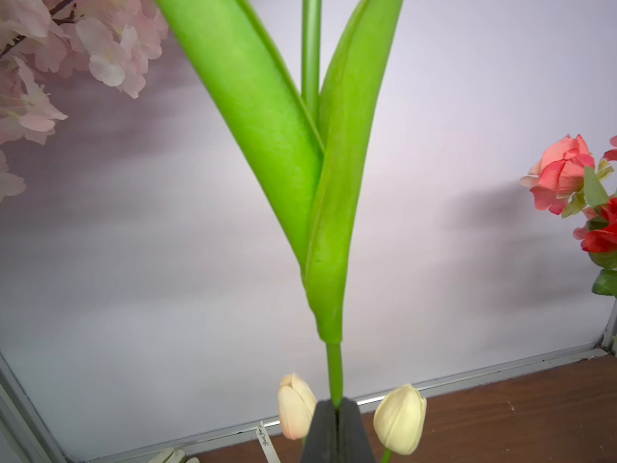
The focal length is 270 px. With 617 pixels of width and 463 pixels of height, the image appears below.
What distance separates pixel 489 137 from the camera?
412 mm

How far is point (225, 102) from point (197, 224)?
381 mm

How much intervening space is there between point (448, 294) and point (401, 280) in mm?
100

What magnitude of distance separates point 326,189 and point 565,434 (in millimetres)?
634

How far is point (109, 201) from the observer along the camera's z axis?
409mm

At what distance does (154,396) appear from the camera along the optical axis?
1.665 feet

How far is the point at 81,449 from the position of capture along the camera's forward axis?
20.81 inches

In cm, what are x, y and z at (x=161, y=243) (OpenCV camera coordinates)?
(-21.8, 1.9, 43.1)

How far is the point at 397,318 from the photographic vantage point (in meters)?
0.490

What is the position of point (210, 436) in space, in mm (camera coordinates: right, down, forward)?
(-190, 376, 527)

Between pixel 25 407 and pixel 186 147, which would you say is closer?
pixel 186 147

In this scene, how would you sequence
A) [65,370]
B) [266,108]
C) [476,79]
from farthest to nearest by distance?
[65,370], [476,79], [266,108]

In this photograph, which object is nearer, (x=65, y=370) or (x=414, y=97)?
(x=414, y=97)

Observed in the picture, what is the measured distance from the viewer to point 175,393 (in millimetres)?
508

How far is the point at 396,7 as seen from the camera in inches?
3.01

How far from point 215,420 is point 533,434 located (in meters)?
0.581

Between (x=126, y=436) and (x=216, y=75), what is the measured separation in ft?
2.265

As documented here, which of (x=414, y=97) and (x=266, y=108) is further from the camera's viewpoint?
(x=414, y=97)

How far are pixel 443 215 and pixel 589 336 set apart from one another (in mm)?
471

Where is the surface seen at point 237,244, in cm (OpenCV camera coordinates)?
(-10.9, 2.2, 43.7)

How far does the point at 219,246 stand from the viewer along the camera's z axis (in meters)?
0.436

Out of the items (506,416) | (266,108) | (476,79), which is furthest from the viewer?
(506,416)

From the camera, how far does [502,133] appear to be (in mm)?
411
